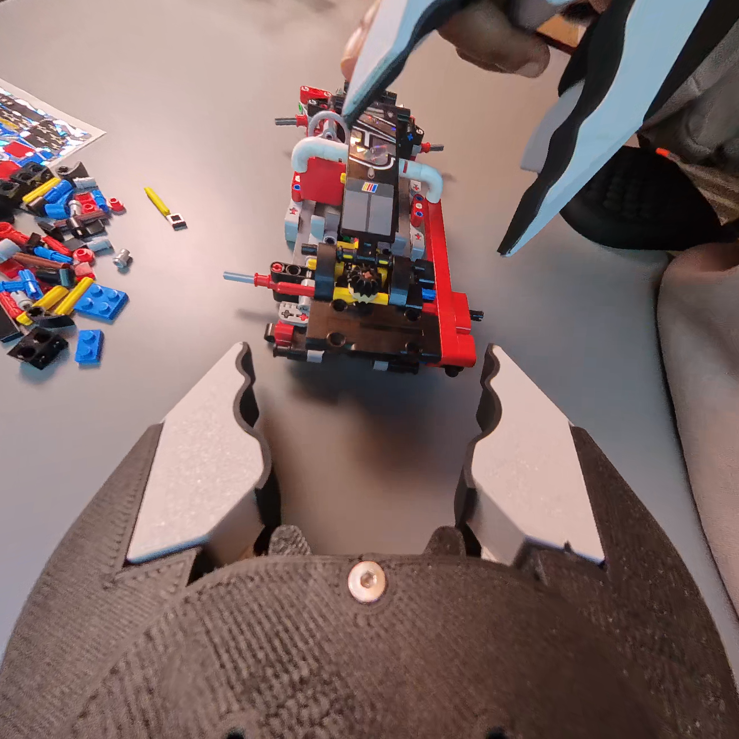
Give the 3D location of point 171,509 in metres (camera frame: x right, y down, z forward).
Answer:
(-0.041, 0.029, 0.065)

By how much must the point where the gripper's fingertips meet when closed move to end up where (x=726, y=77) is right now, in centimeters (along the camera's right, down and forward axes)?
(25.1, -19.0, 6.5)

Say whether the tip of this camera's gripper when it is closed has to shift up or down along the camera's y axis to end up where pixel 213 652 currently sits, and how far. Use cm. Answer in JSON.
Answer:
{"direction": "down", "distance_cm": 5.3}

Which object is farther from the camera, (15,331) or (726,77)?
(726,77)

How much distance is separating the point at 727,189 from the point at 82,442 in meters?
3.278

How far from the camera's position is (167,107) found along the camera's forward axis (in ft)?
0.743

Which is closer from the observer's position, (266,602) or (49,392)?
(266,602)

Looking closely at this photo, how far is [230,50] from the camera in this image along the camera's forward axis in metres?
0.274

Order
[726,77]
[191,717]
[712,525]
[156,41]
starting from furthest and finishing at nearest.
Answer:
[156,41] > [726,77] > [712,525] > [191,717]

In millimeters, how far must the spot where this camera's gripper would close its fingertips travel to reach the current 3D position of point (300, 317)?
36

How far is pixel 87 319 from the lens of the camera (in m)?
0.152

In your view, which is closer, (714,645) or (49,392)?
(714,645)

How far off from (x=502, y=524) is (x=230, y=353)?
10.5cm

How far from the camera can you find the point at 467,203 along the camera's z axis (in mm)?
256

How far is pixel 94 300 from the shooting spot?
0.153 meters

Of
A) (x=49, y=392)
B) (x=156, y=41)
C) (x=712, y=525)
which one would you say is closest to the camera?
(x=49, y=392)

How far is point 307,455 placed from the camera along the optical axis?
0.148 m

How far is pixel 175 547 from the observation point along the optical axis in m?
0.058

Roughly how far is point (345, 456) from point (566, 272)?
228 millimetres

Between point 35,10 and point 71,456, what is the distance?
1.175ft

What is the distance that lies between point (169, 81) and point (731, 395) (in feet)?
1.450

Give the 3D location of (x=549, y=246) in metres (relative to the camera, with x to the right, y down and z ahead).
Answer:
(0.148, -0.101, 0.255)

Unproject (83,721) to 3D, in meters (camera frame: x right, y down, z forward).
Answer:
(-0.034, 0.042, 0.037)

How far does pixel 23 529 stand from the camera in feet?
0.377

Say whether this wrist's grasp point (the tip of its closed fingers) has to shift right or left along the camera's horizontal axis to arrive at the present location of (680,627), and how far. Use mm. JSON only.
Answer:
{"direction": "right", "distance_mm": 49}

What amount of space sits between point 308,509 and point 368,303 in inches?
3.75

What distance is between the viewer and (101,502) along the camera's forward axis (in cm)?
6.6
